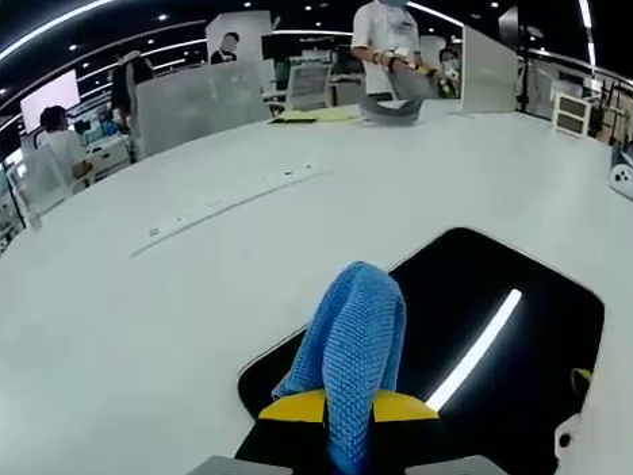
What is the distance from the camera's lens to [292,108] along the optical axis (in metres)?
2.417

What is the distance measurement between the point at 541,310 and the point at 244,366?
7.65 inches

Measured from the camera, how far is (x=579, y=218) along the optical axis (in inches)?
9.76

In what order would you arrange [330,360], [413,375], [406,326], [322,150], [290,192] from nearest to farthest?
[330,360] → [413,375] → [406,326] → [290,192] → [322,150]

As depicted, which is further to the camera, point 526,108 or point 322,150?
point 526,108

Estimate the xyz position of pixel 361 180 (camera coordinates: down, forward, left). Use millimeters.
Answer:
(-73, 357, -57)

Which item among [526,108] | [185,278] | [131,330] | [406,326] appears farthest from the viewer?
[526,108]

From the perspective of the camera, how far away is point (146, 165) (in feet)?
2.133

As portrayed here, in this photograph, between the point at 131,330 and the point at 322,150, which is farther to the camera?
the point at 322,150

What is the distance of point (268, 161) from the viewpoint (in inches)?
18.45

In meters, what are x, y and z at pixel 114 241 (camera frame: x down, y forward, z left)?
(-0.002, 0.307, 0.266)

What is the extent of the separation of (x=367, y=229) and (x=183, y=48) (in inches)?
264.22

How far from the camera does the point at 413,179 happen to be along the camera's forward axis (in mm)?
352

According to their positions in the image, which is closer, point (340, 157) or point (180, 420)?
point (180, 420)

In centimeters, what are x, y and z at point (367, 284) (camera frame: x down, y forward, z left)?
(2.3, 13.5, -2.4)

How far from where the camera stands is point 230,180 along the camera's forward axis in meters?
0.413

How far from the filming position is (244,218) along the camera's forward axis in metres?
0.302

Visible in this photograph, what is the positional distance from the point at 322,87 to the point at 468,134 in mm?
2310

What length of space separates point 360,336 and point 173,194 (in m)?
0.399

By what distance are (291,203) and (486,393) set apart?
26.3 cm

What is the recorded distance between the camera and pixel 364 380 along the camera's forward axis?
8.9cm

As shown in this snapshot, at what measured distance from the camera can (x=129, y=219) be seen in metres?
0.355

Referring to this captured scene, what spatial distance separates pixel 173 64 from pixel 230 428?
6.701m
